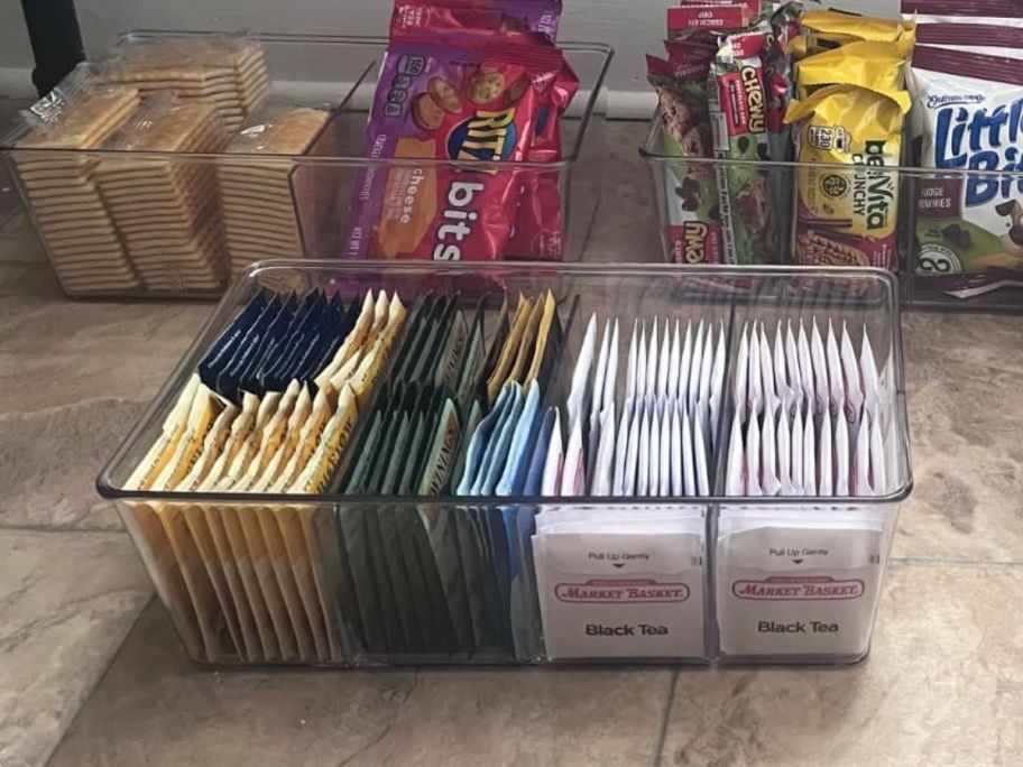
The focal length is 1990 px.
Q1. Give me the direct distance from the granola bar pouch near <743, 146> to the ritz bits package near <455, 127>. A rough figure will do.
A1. 6 inches

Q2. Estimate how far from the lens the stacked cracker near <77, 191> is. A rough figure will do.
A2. 42 inches

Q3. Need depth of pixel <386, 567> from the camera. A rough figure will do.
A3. 31 inches

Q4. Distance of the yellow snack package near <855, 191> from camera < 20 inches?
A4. no

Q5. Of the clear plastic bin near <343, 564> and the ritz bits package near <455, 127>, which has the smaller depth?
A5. the clear plastic bin

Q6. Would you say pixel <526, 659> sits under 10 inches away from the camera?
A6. no

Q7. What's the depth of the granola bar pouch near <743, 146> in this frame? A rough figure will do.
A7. 40 inches

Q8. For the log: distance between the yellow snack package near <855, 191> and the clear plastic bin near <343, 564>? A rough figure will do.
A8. 14 inches

